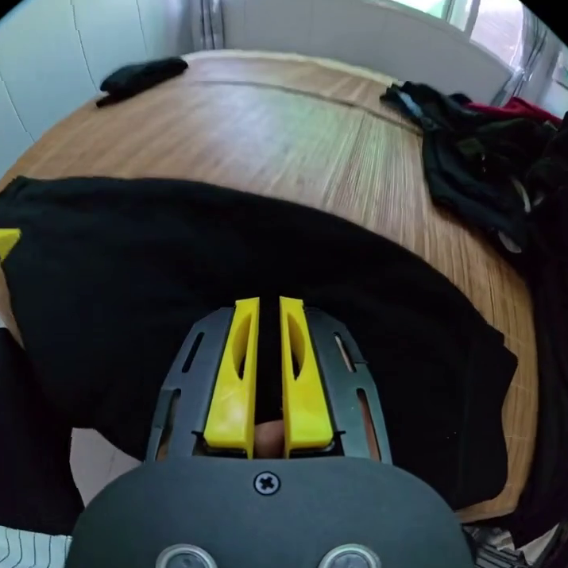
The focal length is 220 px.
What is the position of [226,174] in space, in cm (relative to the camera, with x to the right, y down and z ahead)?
(-9.5, -18.7, 34.5)

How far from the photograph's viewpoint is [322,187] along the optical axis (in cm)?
34.7

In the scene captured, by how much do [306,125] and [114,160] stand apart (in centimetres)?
44.1

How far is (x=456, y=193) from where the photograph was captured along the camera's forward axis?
37.5 cm

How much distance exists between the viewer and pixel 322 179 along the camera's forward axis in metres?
0.36

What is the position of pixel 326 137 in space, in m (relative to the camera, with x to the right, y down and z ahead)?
(0.096, -0.330, 0.437)

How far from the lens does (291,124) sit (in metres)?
0.45

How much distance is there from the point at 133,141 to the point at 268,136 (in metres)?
0.32

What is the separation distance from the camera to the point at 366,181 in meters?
0.38

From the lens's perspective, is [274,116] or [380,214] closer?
[380,214]

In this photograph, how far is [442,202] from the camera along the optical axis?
376 millimetres

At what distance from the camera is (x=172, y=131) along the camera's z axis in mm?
416

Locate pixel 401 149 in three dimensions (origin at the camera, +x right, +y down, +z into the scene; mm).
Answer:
(295, -345, 464)

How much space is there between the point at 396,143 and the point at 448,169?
0.15 m

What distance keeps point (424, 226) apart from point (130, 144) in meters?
0.65

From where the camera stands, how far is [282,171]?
1.179 feet

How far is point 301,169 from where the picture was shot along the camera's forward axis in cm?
36.6

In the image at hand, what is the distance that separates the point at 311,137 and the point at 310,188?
0.19 meters

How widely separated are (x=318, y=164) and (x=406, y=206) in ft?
0.57
